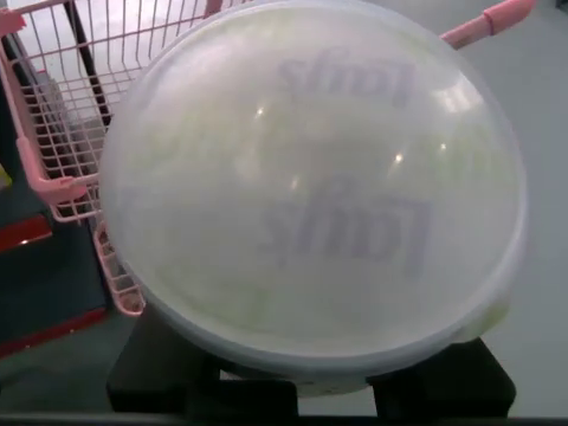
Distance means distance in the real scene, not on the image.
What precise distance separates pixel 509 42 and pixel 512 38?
0.149ft

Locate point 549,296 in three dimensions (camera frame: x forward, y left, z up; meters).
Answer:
(1.445, -0.934, -0.295)

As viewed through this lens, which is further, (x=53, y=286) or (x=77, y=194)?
(x=53, y=286)

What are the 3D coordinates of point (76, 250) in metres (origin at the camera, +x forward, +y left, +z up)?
(0.944, 0.527, -0.095)

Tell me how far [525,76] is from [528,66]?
0.078 metres

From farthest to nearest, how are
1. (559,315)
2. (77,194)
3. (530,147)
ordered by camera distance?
(530,147), (559,315), (77,194)

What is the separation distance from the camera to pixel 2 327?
0.843 meters

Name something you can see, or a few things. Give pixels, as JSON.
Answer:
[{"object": "cart", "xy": [56, 107]}]

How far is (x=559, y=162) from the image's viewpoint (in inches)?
69.87

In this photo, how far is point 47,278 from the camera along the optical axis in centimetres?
90.0

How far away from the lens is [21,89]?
50.6cm

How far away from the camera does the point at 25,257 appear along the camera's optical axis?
2.991 feet

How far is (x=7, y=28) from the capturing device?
0.493 meters

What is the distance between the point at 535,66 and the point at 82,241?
7.350 ft

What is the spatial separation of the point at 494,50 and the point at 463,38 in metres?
1.892

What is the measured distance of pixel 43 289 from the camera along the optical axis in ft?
2.919

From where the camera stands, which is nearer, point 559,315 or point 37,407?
point 37,407

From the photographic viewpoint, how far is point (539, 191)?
5.440 feet
